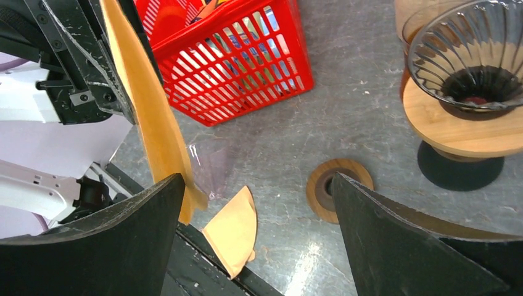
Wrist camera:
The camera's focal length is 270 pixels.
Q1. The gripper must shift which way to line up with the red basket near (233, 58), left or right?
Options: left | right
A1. left

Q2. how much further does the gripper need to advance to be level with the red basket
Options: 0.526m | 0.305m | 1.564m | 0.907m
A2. 0.305m

